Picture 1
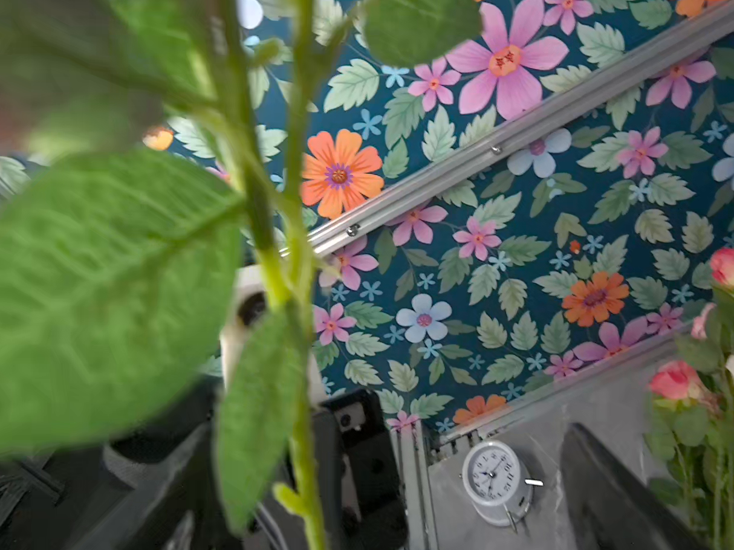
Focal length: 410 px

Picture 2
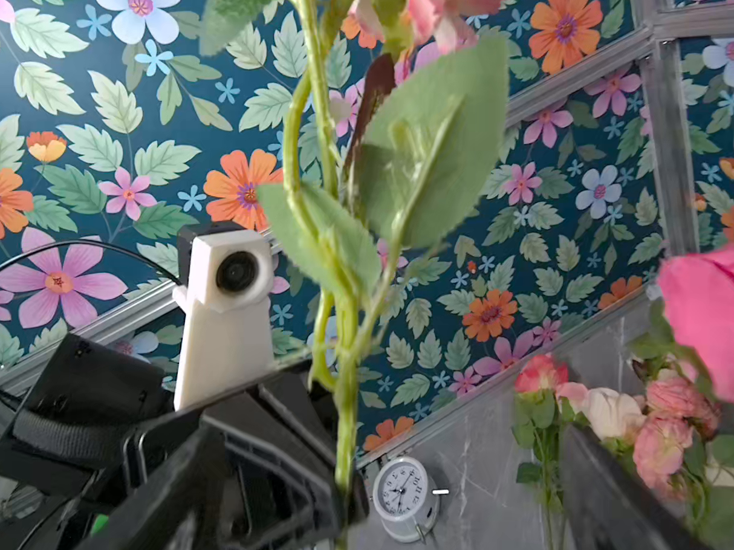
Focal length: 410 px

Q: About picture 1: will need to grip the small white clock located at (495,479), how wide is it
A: 8.1 cm
